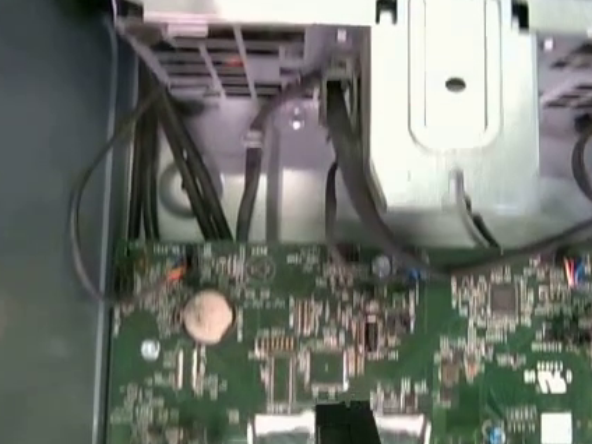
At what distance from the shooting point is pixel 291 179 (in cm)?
24.8

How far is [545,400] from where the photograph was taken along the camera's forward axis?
23.0 cm

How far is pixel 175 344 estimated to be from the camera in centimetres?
23.0

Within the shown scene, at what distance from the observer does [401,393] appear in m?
0.230

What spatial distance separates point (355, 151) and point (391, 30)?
3.6 centimetres

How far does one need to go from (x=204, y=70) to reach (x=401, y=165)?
0.299 ft

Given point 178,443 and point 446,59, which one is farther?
point 178,443

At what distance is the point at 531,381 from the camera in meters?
0.230

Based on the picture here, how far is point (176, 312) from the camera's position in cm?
22.8

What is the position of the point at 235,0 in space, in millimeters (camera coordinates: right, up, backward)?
(-17, 63, -156)

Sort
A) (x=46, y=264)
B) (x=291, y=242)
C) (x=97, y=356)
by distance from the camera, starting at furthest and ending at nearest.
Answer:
(x=291, y=242)
(x=97, y=356)
(x=46, y=264)

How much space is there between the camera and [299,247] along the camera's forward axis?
233mm

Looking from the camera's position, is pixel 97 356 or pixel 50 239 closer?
pixel 50 239

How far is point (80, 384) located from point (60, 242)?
0.187ft

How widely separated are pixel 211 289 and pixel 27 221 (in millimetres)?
82

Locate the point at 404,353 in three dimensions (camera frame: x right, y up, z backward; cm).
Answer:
(4.5, -5.4, -23.0)

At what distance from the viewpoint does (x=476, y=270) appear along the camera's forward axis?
0.222m
